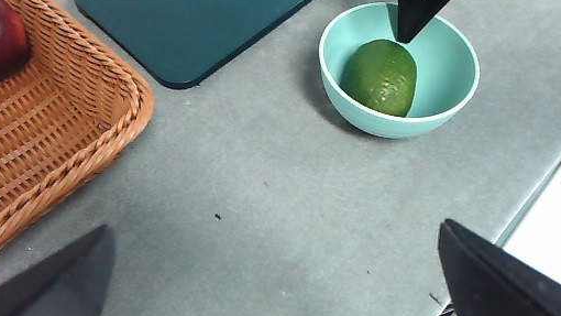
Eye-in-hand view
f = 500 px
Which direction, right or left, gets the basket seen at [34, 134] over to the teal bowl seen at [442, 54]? Right.
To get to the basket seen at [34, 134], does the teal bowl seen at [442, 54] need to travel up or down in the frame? Down.
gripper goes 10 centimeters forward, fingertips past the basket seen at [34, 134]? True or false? False.
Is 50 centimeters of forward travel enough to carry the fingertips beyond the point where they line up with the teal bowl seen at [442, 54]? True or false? True.
